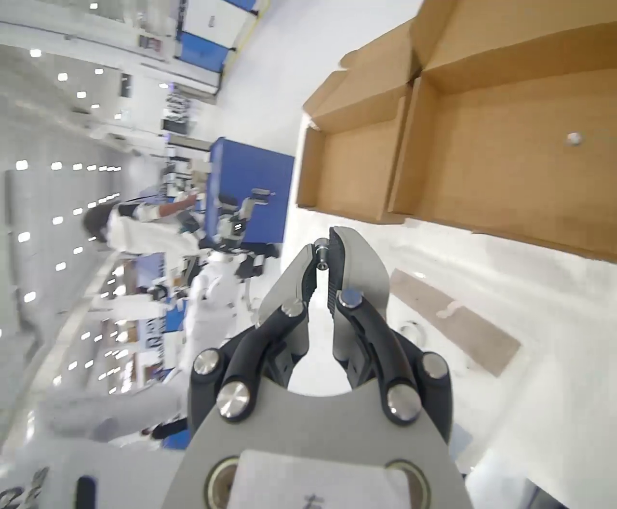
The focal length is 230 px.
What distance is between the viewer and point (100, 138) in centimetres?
482.9

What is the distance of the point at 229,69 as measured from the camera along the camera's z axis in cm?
503.3

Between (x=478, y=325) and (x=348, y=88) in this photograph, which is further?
(x=348, y=88)

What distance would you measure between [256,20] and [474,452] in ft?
18.661

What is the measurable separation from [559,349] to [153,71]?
692.8cm

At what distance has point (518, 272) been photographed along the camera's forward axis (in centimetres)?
29.3

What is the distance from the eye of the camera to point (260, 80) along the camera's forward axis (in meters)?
3.318

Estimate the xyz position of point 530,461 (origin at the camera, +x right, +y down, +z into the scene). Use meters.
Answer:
(0.264, 0.274, 0.258)

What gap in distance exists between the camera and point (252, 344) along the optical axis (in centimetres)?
7.4

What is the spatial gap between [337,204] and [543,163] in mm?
386

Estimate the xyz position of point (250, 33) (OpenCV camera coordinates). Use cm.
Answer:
(-127.0, -389.8, 402.2)

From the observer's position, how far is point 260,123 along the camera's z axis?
10.377 feet

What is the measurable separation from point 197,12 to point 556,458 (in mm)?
6263

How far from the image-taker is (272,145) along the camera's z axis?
2766 millimetres

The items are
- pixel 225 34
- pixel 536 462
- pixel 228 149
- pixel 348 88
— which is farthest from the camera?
pixel 225 34

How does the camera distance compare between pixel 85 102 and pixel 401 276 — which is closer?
pixel 401 276

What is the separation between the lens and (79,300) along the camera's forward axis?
4322mm

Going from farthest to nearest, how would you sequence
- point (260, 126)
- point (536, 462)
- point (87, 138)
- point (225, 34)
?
1. point (87, 138)
2. point (225, 34)
3. point (260, 126)
4. point (536, 462)

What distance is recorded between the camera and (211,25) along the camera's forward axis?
13.396 feet

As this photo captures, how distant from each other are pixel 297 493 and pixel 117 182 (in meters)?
7.598

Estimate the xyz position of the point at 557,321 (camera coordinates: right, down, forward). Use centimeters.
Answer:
(27.8, 9.1, 25.7)

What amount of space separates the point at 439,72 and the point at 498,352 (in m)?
0.401

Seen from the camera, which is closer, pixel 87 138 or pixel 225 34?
pixel 225 34
